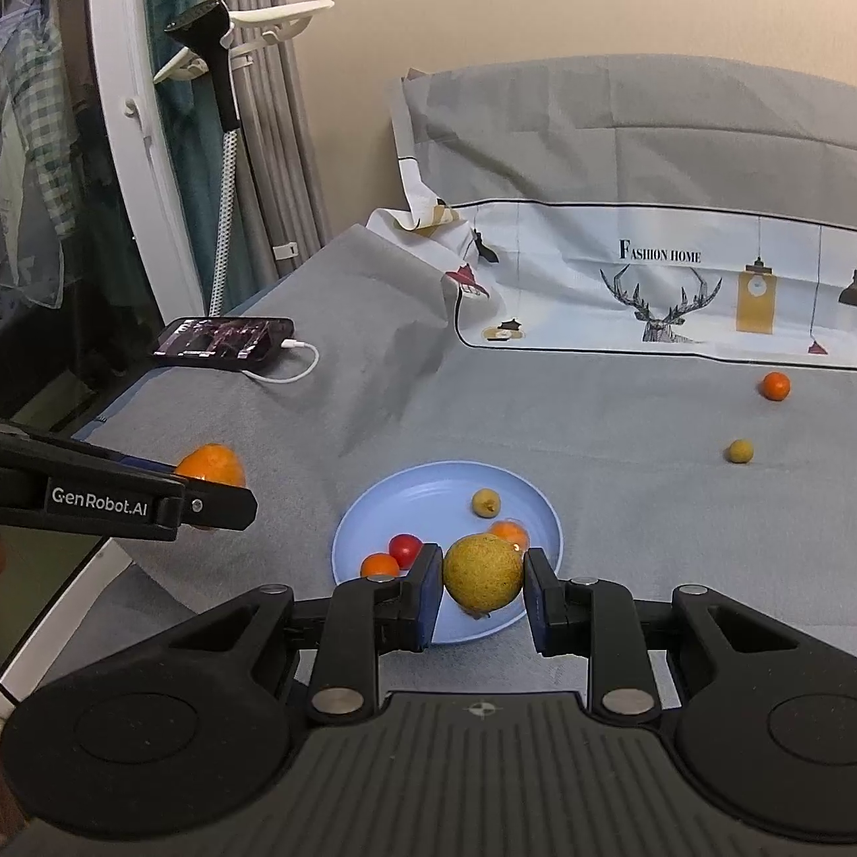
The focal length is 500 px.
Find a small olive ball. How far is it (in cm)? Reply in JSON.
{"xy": [739, 452], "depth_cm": 48.4}
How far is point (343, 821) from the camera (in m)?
0.037
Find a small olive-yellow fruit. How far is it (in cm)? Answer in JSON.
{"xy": [486, 503], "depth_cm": 45.1}
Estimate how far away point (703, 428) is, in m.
0.539
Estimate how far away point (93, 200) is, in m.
0.992
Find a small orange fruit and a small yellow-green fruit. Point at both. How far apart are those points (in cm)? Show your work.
Small orange fruit: pixel (776, 386), depth ≈ 54.9 cm
Small yellow-green fruit: pixel (484, 571), depth ≈ 12.6 cm
Offset across the image ≈ 38.6 cm
Depth offset = 54.9 - 12.6 = 42.3 cm
Straight-line distance = √(offset across the image² + depth offset²) = √(38.6² + 42.3²) = 57.3 cm
